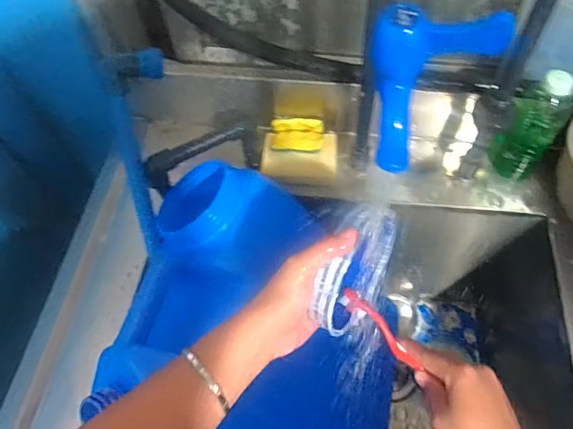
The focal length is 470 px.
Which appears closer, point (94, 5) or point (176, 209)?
point (176, 209)

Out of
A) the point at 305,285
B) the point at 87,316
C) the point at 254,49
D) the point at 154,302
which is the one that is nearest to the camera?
the point at 305,285

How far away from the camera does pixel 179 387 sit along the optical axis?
13.48 inches

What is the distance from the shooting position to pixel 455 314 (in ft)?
2.971

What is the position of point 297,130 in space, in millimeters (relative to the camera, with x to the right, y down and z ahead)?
(18, -122, 675)

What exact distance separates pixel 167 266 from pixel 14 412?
232 mm

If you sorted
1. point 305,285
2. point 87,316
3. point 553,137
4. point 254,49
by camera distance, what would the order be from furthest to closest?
point 87,316, point 254,49, point 553,137, point 305,285

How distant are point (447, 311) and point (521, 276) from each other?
0.159 meters

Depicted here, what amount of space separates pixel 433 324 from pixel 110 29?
2.452 feet

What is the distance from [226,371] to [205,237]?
0.208 meters

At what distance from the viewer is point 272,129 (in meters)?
0.693

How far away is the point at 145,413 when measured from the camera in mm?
331

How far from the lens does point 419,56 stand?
23.9cm

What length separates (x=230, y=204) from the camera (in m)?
0.558

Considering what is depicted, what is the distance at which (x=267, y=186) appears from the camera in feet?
1.893

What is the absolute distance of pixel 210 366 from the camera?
0.360 meters

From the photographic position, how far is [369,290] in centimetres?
48.2

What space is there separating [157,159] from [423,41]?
429mm

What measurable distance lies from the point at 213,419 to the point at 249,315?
0.077 meters

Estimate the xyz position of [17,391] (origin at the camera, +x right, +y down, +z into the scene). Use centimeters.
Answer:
(-29.3, 19.4, 56.0)

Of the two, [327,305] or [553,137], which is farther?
[553,137]

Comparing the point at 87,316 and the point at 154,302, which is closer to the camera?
the point at 154,302

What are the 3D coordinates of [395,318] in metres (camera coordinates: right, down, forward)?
(0.183, 0.172, 0.767)
